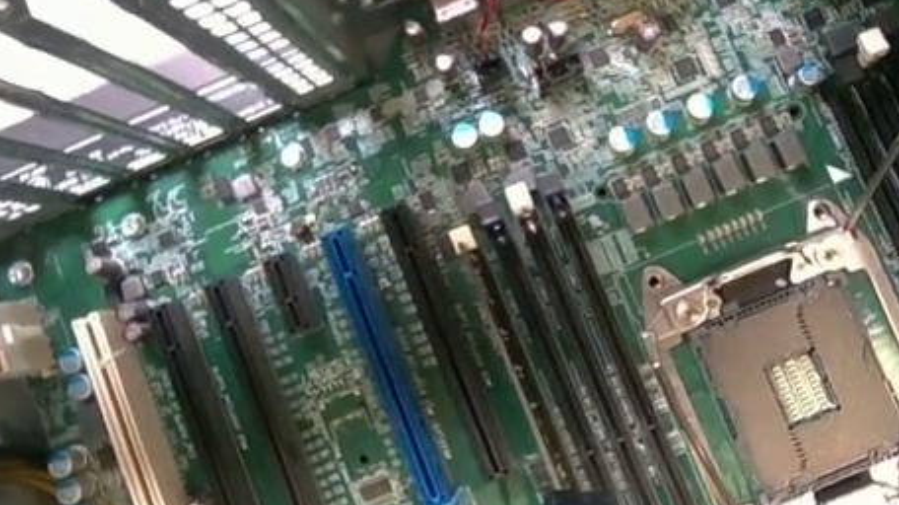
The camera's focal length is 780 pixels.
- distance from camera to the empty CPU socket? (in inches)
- Approximately 9.4 inches.
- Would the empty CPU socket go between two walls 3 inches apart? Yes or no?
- yes
